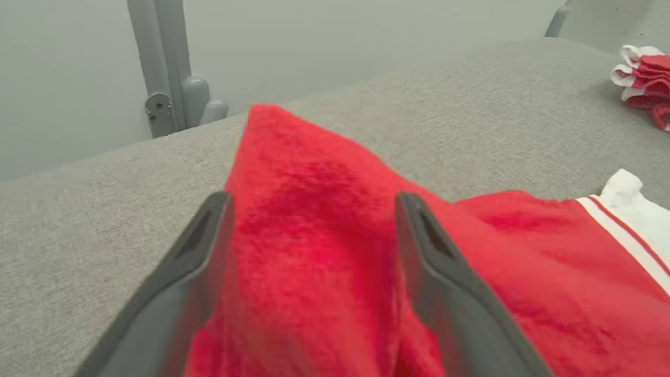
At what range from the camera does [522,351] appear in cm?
6.7

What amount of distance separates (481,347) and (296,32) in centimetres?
66.3

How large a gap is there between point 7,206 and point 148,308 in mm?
247

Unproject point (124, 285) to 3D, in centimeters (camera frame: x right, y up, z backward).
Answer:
(-10.7, -5.0, -20.0)

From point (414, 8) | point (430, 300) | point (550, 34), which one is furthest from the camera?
point (550, 34)

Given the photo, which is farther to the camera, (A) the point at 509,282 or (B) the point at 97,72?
(B) the point at 97,72

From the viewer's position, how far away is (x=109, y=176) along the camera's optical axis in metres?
0.271

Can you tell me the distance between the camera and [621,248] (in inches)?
9.61

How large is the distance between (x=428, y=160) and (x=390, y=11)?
0.536 m

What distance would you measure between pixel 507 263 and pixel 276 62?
599 mm

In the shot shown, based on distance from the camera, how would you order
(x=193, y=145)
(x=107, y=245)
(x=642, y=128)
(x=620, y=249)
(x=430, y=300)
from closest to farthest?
(x=430, y=300), (x=107, y=245), (x=620, y=249), (x=193, y=145), (x=642, y=128)

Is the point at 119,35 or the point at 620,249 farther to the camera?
the point at 119,35

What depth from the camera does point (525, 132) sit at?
357mm

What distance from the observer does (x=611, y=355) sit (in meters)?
0.140

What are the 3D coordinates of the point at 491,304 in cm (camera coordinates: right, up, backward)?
(2.8, -2.1, -7.5)

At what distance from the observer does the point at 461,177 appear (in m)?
0.298

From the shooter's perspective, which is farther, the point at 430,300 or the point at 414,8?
the point at 414,8

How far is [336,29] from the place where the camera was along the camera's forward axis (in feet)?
2.315

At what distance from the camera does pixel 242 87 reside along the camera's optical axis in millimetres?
671

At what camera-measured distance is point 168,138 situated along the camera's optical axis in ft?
1.030

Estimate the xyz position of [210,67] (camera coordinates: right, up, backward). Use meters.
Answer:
(-0.192, 0.187, -0.614)

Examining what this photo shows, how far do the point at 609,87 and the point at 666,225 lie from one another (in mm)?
223

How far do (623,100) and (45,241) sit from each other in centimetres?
50.3
